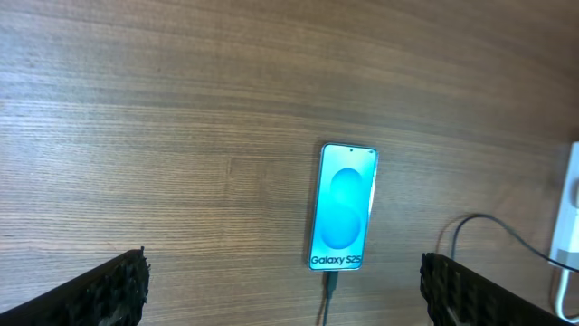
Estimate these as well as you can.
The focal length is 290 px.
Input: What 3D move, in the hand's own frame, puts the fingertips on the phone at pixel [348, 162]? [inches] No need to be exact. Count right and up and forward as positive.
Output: +3, -3, +9
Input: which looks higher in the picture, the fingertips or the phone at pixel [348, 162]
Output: The phone at pixel [348, 162].
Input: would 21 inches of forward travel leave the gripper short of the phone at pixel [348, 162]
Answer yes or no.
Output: No.
